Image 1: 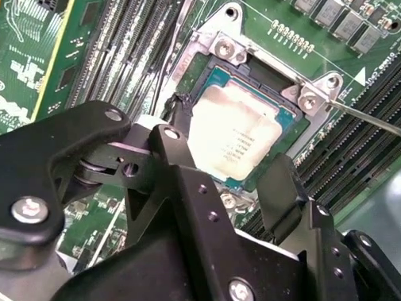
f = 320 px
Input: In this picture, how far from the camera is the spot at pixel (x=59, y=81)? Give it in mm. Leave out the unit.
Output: 135
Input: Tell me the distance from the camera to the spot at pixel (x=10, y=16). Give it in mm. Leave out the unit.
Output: 145
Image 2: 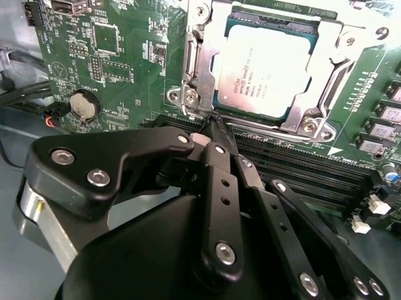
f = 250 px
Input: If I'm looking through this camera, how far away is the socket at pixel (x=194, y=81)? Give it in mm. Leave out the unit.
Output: 144
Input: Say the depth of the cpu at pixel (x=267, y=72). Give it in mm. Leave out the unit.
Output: 126
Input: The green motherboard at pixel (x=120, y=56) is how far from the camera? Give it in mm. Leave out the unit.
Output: 153
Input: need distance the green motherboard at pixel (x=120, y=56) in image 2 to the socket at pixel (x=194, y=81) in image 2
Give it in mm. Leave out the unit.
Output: 50
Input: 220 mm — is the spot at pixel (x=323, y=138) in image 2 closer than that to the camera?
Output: Yes
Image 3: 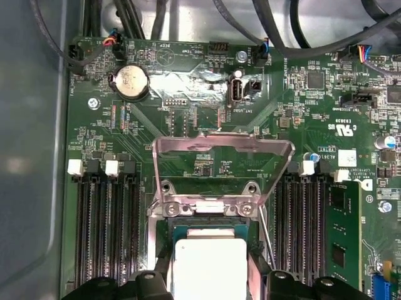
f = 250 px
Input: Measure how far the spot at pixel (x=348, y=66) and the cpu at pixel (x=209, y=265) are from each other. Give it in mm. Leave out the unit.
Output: 163
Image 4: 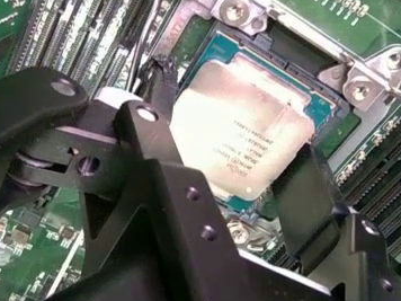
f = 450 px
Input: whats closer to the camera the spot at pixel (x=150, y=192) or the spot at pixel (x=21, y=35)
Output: spot at pixel (x=150, y=192)
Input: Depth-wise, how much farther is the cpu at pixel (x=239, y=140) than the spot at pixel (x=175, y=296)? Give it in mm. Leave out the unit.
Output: 74
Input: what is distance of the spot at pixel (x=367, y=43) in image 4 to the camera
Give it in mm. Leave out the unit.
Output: 138
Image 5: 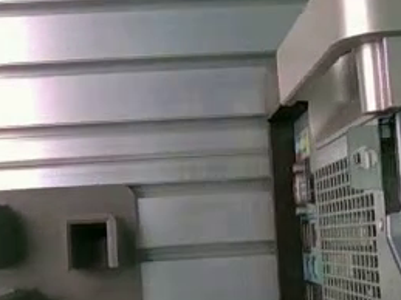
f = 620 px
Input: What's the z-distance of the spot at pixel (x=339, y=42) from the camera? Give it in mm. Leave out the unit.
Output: 236
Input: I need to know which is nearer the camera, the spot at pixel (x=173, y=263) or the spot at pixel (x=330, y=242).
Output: spot at pixel (x=330, y=242)
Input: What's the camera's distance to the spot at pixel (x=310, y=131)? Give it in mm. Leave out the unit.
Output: 340
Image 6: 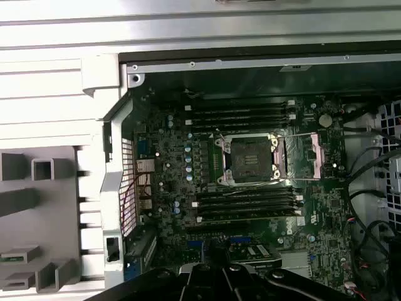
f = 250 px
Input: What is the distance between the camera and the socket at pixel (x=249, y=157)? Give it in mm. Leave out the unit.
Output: 362
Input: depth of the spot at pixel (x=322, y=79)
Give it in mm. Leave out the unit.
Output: 284
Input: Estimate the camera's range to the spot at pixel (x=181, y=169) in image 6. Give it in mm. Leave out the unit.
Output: 361
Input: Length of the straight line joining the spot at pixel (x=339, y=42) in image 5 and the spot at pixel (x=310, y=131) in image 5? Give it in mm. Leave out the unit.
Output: 109
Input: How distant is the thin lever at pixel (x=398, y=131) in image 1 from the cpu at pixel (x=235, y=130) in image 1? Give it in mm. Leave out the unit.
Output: 71
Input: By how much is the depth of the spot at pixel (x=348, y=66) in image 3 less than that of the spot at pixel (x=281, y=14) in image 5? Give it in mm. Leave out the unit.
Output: 232
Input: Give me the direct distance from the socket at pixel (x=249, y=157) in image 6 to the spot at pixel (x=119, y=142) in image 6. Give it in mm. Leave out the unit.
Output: 200
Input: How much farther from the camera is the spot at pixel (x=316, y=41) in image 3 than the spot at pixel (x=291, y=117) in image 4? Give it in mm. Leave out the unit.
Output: 45
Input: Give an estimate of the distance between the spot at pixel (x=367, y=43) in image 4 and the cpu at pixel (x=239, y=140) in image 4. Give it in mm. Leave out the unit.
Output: 50
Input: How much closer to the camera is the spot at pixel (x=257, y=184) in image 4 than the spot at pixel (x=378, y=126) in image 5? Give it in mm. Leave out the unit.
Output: 81
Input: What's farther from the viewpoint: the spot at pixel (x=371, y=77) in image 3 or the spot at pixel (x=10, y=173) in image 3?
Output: spot at pixel (x=371, y=77) in image 3
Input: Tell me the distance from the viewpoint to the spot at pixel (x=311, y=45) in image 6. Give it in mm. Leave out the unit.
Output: 217
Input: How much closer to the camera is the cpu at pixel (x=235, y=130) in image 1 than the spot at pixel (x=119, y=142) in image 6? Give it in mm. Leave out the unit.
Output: 72
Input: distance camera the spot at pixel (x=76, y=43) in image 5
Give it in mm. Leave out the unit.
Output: 393
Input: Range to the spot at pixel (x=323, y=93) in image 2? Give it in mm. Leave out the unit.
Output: 128
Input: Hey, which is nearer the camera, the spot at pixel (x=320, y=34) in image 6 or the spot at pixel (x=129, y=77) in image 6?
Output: spot at pixel (x=129, y=77) in image 6
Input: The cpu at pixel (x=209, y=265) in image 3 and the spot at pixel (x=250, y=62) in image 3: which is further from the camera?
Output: spot at pixel (x=250, y=62) in image 3
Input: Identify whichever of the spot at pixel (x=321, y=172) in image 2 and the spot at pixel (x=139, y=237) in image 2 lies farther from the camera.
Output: spot at pixel (x=321, y=172) in image 2
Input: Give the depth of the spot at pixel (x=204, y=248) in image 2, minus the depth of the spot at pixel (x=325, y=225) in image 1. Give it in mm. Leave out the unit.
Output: -46
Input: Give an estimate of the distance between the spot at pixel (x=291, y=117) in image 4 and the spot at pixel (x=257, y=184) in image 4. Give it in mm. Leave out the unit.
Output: 28
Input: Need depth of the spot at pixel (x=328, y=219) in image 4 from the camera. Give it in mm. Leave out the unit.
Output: 123
